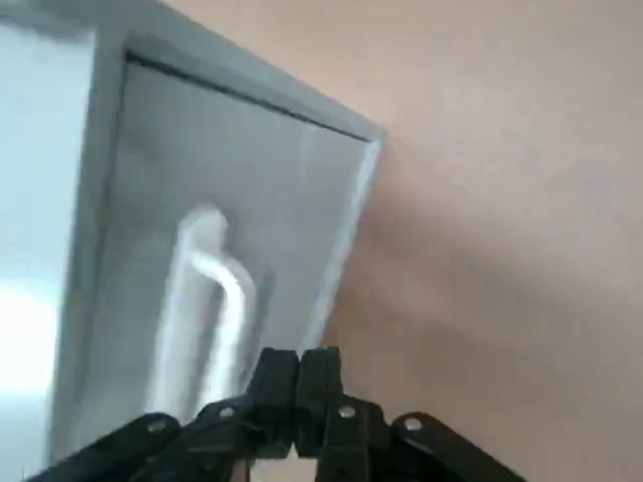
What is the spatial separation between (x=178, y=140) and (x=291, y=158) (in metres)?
0.099

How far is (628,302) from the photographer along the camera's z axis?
33.9cm

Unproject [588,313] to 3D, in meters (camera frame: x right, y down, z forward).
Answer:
(0.245, 0.067, 0.352)

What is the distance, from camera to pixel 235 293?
0.173 metres

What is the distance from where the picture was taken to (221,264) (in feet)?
0.576

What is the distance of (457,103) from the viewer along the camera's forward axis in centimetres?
36.6

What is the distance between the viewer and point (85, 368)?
5.70 inches

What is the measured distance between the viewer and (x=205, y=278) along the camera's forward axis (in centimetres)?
17.9

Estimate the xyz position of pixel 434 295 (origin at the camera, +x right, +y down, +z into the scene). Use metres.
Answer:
(0.116, 0.056, 0.400)

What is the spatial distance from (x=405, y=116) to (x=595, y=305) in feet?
0.819

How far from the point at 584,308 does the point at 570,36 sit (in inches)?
9.40

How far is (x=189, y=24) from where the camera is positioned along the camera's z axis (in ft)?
0.400

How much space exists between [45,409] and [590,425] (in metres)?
0.438

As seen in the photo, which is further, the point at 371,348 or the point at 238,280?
the point at 371,348

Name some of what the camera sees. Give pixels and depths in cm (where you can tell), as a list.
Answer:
- cabinet [60, 201]: 11.4 cm
- drawer handle [217, 292]

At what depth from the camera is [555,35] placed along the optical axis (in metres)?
0.330

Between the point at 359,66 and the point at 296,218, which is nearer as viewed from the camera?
the point at 296,218

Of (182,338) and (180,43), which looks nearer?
(180,43)
